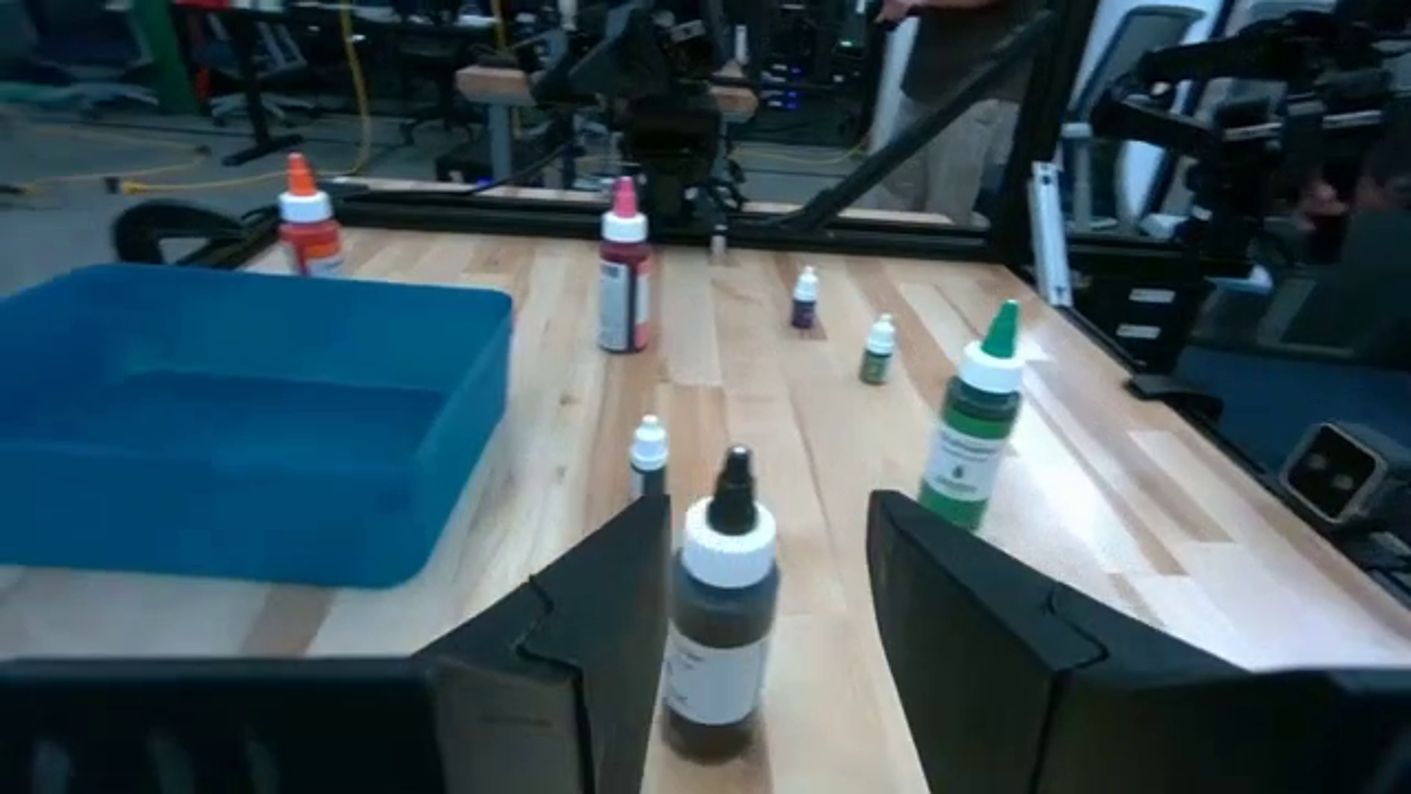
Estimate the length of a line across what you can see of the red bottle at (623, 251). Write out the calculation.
Actual size: about 11.9 cm
Opposite edges: (623, 177), (623, 351)
Size in pixels = 351 - 177 = 174 px
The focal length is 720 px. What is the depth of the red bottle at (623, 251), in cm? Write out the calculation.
Depth = focal length * actual size / size in pixels = 720 * 11.9 / 174 = 49.2 cm
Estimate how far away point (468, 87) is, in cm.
193.6
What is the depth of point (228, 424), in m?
0.397
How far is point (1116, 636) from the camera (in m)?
0.063
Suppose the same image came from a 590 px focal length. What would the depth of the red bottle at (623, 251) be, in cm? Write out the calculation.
Depth = focal length * actual size / size in pixels = 590 * 11.9 / 174 = 40.4 cm
